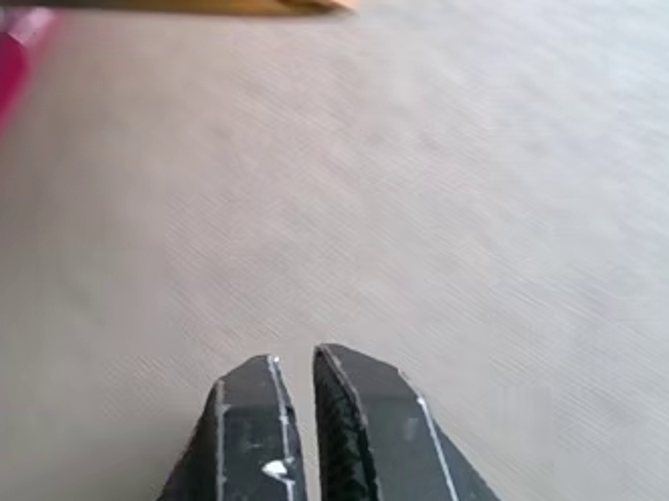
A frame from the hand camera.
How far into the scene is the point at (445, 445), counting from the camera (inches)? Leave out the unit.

2.9

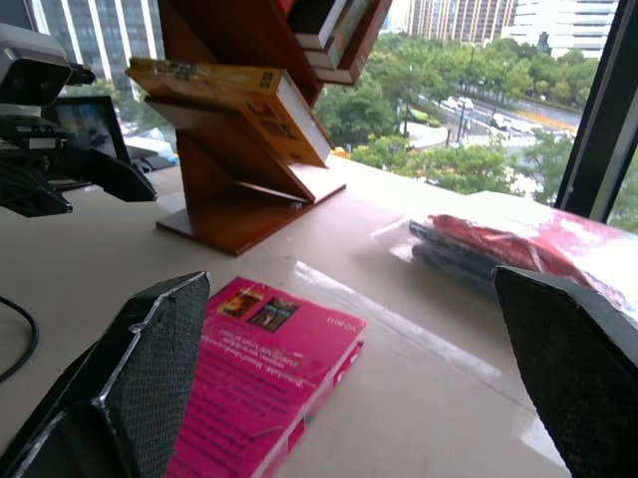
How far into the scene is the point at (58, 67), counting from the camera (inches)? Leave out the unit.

11.5

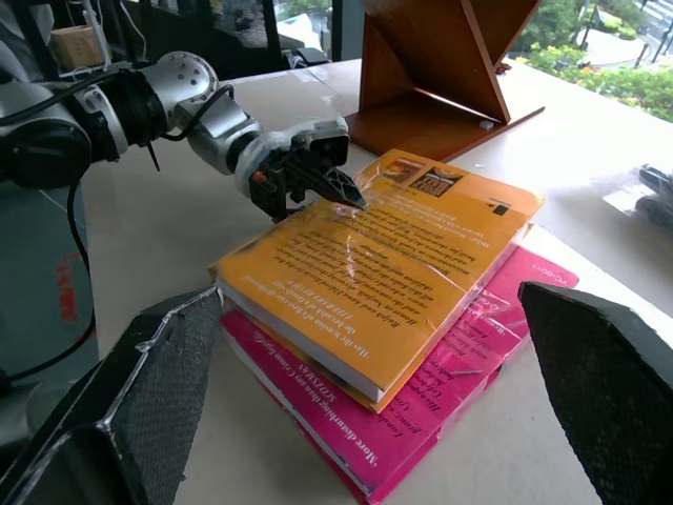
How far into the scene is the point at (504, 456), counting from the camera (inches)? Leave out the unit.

9.3

